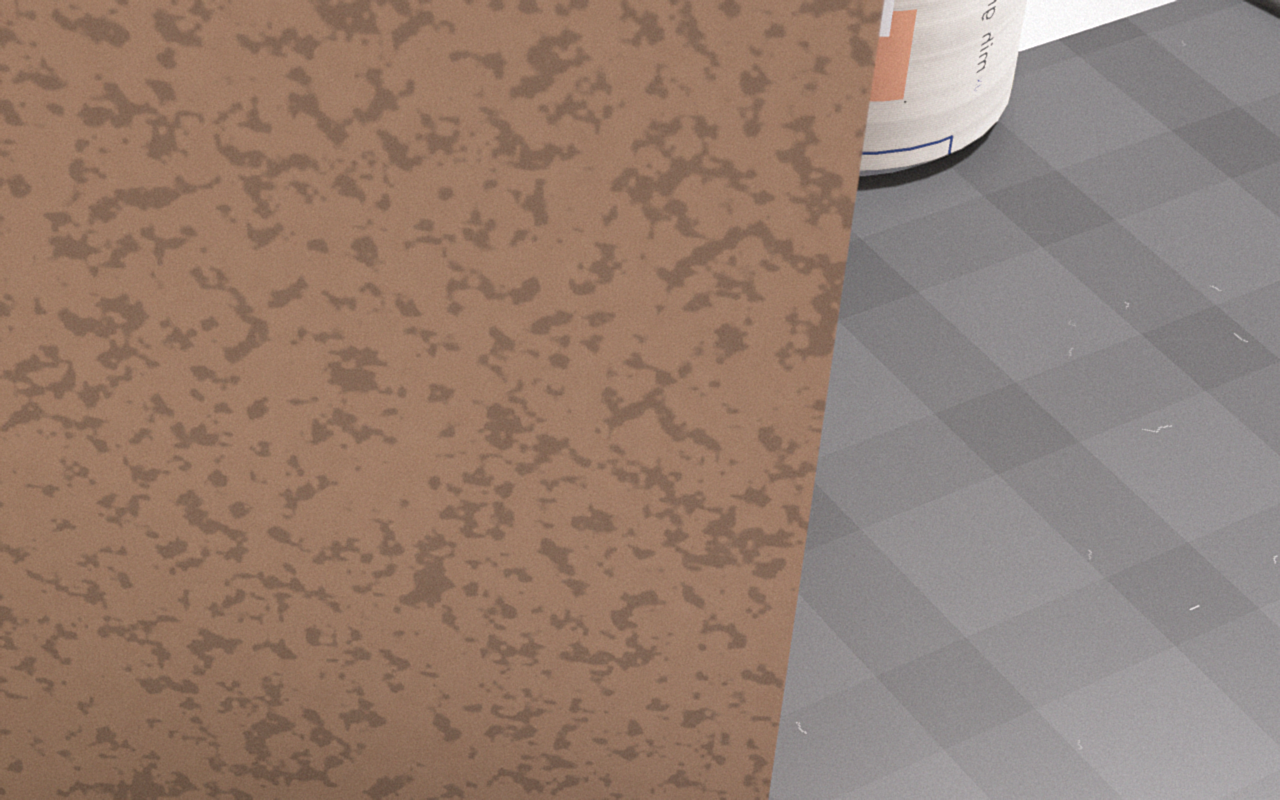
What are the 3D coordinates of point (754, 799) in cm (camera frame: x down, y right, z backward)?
(5.8, 1.7, -44.9)

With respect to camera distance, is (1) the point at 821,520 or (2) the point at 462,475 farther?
(1) the point at 821,520

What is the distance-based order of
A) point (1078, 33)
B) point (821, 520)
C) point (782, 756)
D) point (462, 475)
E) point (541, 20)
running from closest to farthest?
point (541, 20)
point (462, 475)
point (782, 756)
point (821, 520)
point (1078, 33)

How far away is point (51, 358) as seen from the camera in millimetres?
404

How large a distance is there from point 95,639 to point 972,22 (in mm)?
307

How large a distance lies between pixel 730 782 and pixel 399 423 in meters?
0.080

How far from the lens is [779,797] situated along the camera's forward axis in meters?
0.555

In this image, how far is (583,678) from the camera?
43.6cm

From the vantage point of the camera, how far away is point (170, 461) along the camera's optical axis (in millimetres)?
415

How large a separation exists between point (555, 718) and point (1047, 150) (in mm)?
311

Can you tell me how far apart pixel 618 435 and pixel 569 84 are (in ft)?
0.183

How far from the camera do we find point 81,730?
45.0 centimetres

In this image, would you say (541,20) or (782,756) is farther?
(782,756)

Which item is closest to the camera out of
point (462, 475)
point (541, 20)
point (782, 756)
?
point (541, 20)

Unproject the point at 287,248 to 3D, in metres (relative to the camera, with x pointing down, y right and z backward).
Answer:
(-0.019, -0.045, -0.390)

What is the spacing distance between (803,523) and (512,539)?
0.040 meters

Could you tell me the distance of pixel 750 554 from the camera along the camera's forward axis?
1.372ft

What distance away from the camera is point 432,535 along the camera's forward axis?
420 mm

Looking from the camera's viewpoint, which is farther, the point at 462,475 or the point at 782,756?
the point at 782,756

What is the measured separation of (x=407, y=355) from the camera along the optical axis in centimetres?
40.0

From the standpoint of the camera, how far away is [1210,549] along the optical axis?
2.014 feet

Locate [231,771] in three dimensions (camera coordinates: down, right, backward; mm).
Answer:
(55, -60, -453)

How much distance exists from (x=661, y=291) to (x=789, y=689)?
0.654 feet
